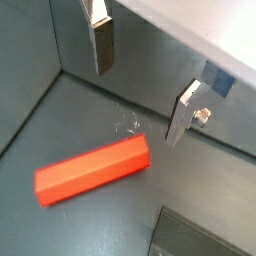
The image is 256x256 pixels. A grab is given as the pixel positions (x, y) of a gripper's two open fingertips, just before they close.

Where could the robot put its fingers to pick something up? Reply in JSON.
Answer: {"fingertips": [[89, 148], [97, 208]]}

